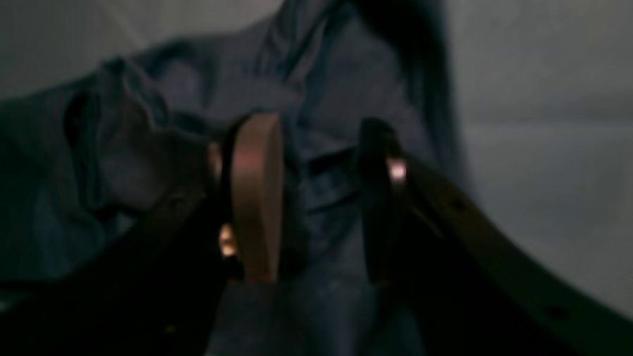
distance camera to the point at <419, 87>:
17.7 centimetres
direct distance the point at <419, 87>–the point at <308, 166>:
6.3 centimetres
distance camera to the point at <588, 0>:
16.1 centimetres
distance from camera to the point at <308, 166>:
17.9 centimetres
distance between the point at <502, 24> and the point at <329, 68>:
8.2 centimetres
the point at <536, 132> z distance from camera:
16.5 centimetres
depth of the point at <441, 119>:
17.5 centimetres
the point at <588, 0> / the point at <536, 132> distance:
6.0 centimetres
